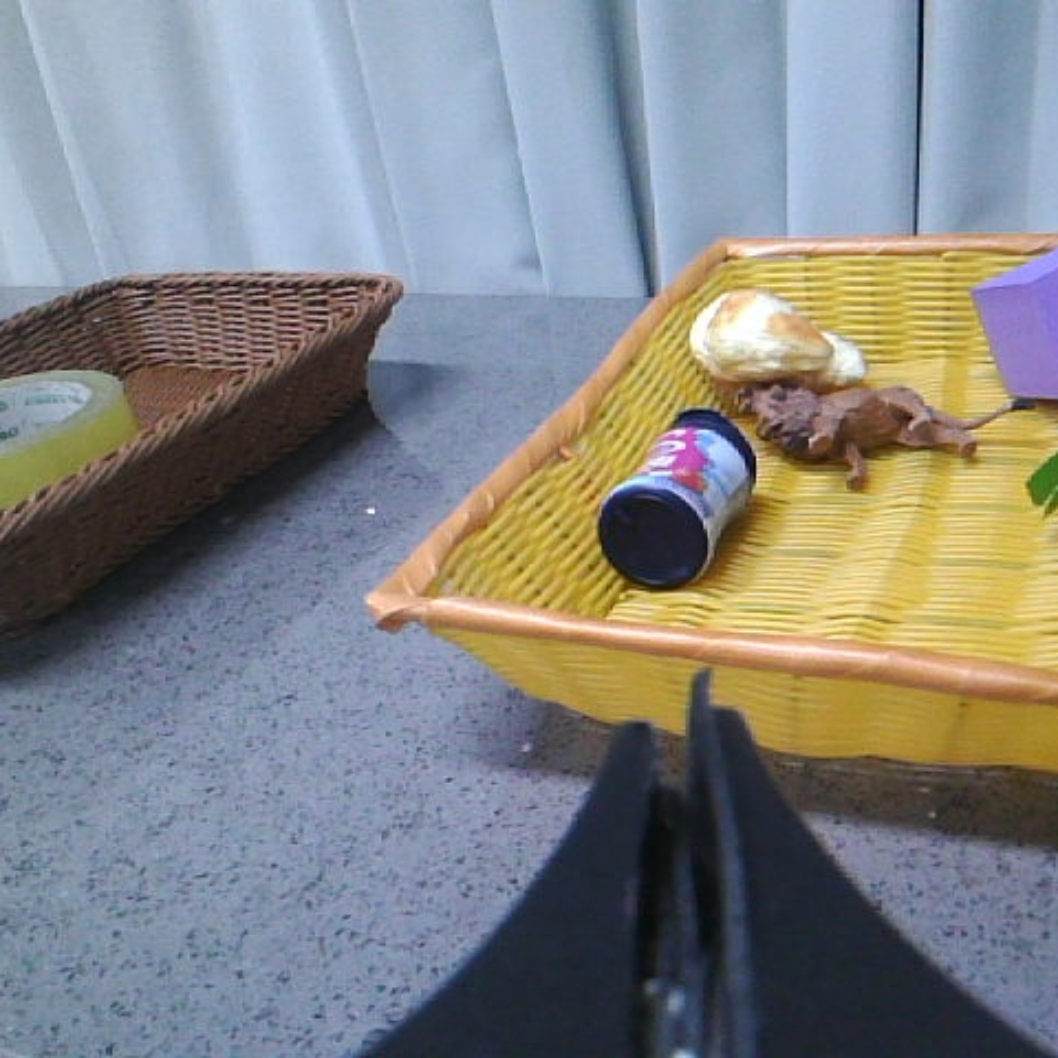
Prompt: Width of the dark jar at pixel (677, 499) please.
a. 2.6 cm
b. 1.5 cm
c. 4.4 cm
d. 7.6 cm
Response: c. 4.4 cm

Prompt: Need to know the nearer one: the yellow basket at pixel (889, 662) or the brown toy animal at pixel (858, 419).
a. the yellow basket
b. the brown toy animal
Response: a. the yellow basket

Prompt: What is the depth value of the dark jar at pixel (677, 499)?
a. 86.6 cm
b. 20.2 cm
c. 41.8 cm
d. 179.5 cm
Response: c. 41.8 cm

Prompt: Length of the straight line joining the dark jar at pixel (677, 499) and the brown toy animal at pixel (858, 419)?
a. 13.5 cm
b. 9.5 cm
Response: a. 13.5 cm

